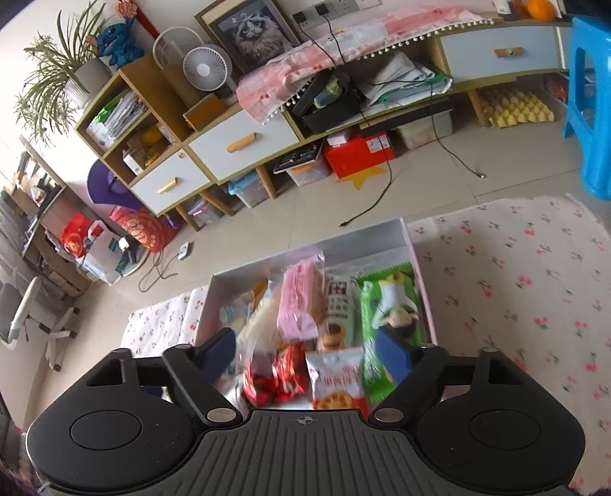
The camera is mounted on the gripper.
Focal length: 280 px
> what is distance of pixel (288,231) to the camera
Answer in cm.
roughly 98 cm
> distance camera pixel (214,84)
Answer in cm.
roughly 84 cm
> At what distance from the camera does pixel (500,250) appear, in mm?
roughly 246 mm
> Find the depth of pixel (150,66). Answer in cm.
roughly 77 cm
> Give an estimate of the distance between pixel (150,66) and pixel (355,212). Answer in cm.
roughly 96 cm
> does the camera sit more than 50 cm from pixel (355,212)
yes
